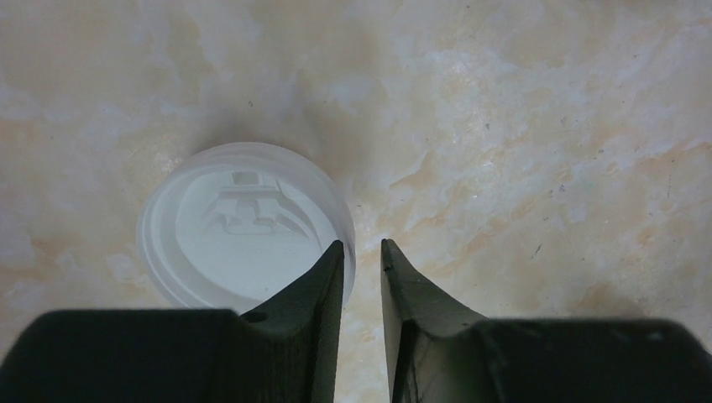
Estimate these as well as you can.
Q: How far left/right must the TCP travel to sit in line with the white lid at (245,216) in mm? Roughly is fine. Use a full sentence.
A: The horizontal offset in the image from the tool tip to the white lid at (245,216) is 50 millimetres left.
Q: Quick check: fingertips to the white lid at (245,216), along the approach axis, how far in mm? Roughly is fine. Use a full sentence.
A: Moving straight along its axis, the tool tip reaches the level of the white lid at (245,216) after 13 millimetres.
